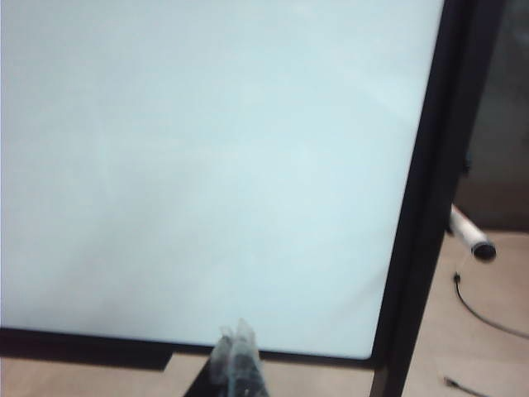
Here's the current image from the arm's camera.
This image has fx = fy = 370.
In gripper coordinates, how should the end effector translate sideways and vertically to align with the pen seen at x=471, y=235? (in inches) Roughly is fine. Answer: You'd move 6 inches right and 4 inches down.
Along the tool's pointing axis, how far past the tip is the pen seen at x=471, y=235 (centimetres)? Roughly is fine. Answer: Approx. 17 centimetres.
